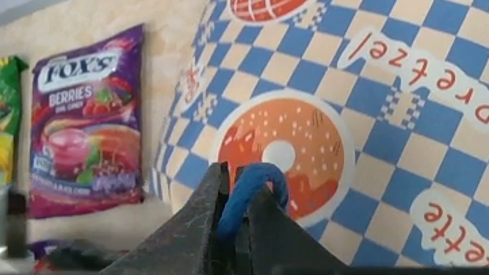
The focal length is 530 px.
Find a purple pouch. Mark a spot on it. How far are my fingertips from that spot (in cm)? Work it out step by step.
Where the fingertips would meet: at (235, 179), depth ~ 14.9 cm
Purple pouch: at (87, 137), depth ~ 46.2 cm
Forward = object depth - fingertip depth = 46.2 - 14.9 = 31.3 cm
Right of the fingertips ~ -13.7 cm
Down from the fingertips ~ 0.6 cm
Total distance = sqrt(forward**2 + right**2 + down**2) = sqrt(31.3**2 + (-13.7)**2 + 0.6**2) = 34.2 cm
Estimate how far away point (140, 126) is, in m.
0.47
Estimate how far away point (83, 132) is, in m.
0.46
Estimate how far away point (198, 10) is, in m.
0.48
